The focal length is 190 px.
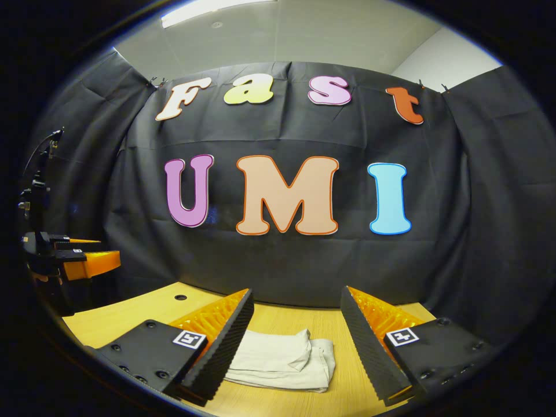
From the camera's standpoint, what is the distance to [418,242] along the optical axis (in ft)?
1.617

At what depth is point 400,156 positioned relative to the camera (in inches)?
20.65

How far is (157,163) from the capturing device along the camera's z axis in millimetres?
670

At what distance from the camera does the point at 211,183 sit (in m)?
0.617

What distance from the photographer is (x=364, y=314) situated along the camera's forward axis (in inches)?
3.54

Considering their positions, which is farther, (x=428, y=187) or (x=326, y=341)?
(x=428, y=187)

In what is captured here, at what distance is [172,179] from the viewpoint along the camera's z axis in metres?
0.642

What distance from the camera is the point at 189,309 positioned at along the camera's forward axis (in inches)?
21.42

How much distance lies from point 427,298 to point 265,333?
64.8 cm

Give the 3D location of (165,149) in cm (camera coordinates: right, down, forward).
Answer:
(-48.6, -28.4, 65.6)

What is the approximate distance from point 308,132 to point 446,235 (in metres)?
0.650

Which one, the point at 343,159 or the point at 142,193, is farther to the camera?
the point at 142,193

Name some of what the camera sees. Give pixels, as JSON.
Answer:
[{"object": "counter", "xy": [123, 315]}, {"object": "trousers", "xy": [281, 359]}]

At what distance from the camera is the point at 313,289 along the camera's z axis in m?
0.594

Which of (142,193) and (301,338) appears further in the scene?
(142,193)

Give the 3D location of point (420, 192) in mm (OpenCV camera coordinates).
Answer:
(484, -67, 501)

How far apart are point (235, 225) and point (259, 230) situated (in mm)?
90

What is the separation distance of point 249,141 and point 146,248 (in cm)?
73.2
